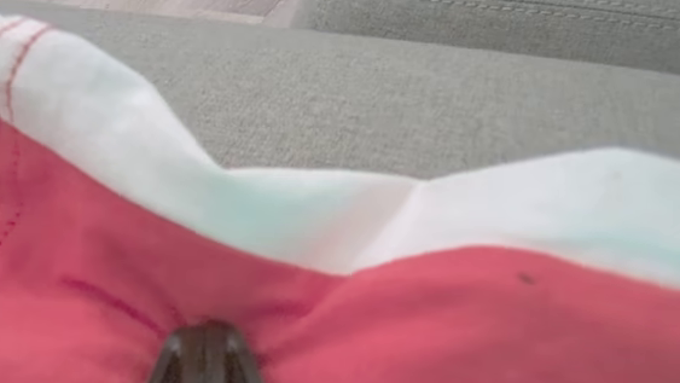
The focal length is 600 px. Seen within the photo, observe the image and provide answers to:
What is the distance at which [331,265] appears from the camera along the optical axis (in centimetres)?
12.2

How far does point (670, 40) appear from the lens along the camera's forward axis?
14.26 inches

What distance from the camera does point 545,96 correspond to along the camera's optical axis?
217mm

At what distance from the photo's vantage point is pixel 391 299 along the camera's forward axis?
0.365ft

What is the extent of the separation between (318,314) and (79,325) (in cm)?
4.7

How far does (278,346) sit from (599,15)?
0.318 m

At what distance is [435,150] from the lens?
18.7cm

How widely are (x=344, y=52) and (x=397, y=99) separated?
0.041 metres

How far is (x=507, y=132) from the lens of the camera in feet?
0.646

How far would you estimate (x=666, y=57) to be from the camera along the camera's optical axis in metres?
0.362

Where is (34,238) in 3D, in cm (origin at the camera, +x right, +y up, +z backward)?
(-6.2, -0.9, -11.3)

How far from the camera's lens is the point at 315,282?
4.70 inches

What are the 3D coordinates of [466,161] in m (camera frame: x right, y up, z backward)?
(0.034, 0.007, -0.183)

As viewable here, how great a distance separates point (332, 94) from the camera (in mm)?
211

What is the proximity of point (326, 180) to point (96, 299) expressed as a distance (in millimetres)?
52

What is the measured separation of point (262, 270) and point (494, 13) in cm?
30.2

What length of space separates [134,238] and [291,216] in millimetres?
31

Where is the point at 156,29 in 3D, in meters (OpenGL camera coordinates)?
(-0.077, 0.069, -0.257)
